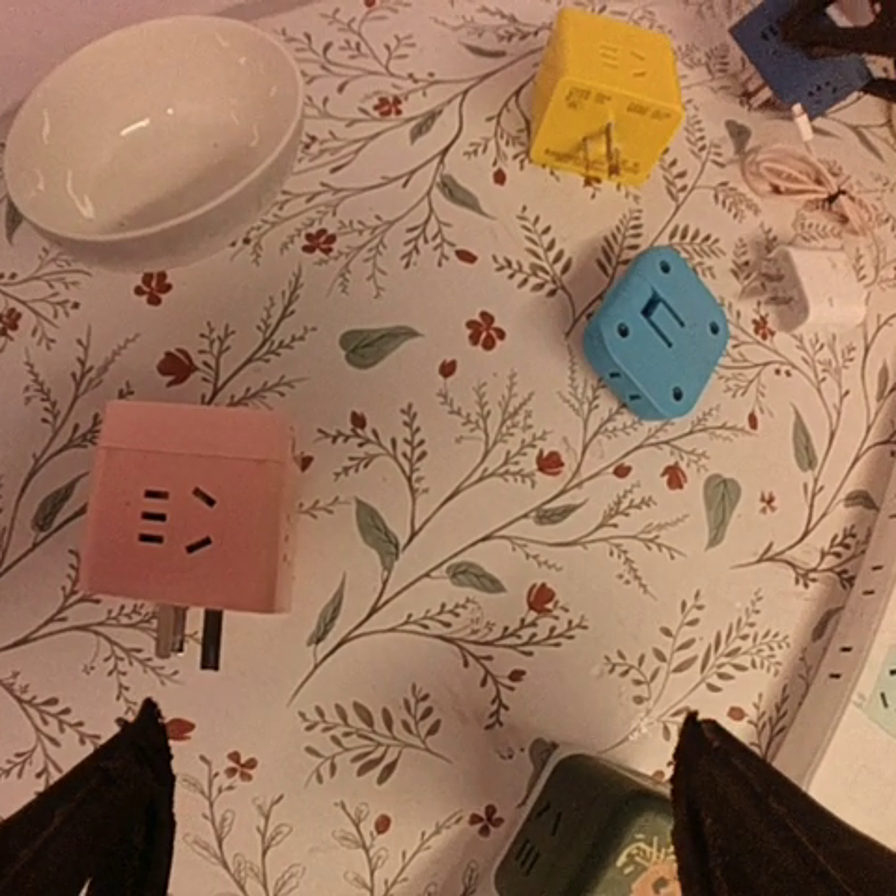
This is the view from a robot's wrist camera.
Input: With a barrier placed midway between the small light-blue cube located at (658, 336) and the pale power strip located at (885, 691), which side of it in the image, right or left, would the arm reach to grab the small light-blue cube located at (658, 336)?
Output: left
Input: If this image had been mistakenly mirrored left-to-right, on which side of the pale power strip would the small light-blue cube located at (658, 336) appear, right or left?
Output: right
